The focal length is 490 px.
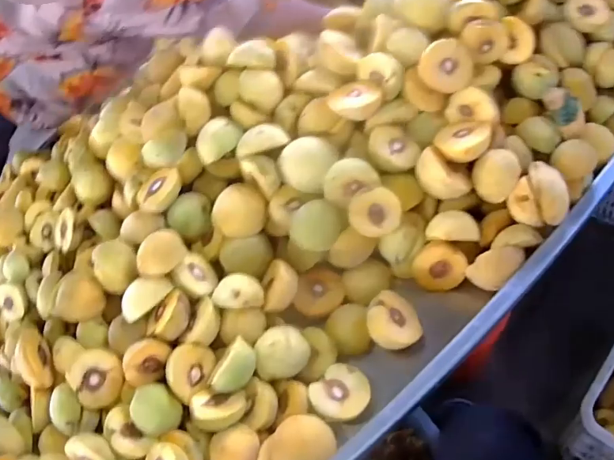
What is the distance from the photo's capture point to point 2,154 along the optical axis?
1034 millimetres

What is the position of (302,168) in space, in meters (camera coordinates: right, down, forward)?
(-0.005, -0.076, 0.600)

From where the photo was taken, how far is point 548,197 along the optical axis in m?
0.514

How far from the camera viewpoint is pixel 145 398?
1.667 ft

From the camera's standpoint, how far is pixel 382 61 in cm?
59.4

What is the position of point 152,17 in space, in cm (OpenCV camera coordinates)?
(-25.1, -34.4, 70.6)

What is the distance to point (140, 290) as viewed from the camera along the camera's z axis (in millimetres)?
566

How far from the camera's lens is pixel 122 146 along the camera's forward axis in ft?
2.249

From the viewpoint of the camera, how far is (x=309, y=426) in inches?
19.59

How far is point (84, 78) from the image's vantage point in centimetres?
88.8

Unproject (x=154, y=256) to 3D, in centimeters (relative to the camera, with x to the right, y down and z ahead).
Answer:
(-18.4, 3.0, 56.7)

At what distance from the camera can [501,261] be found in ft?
1.716
